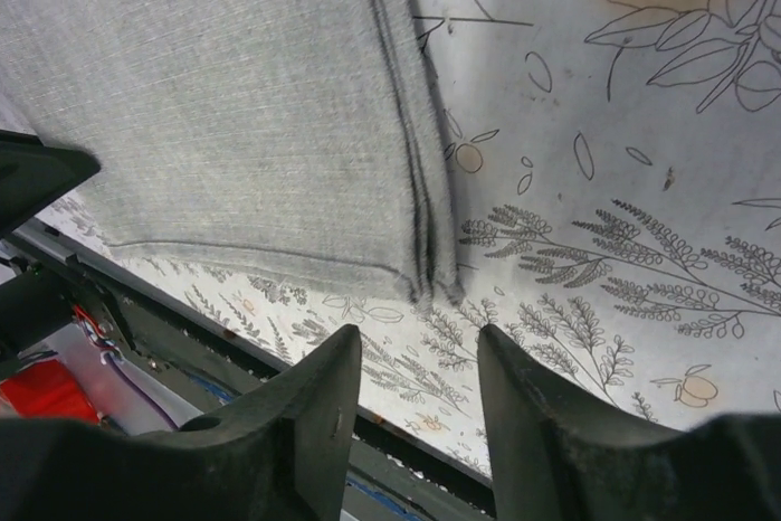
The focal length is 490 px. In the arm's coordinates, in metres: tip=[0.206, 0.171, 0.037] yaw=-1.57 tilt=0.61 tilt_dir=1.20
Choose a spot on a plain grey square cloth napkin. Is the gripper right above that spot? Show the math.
Plain grey square cloth napkin: at (247, 109)
Where the gripper would land: (472, 274)
Gap right in the picture ~ -0.100 m
Gap up in the picture ~ 0.042 m
Picture right, in the arm's axes = (cos(yaw), sin(yaw)) = (cos(-1.57), sin(-1.57)) = (0.001, -1.000)
Picture up, in the arm's axes = (-sin(yaw), cos(yaw)) = (1.000, 0.001)
Move = gap right * picture right + gap up * picture up = -0.100 * (0.001, -1.000) + 0.042 * (1.000, 0.001) = (0.042, 0.100) m
Goal = tip + move = (0.206, 0.171) + (0.042, 0.100) = (0.248, 0.271) m
Length of the move = sqrt(0.042**2 + 0.100**2) = 0.108 m
Lined up (within 0.02 m)? 0.108 >= 0.02, so no
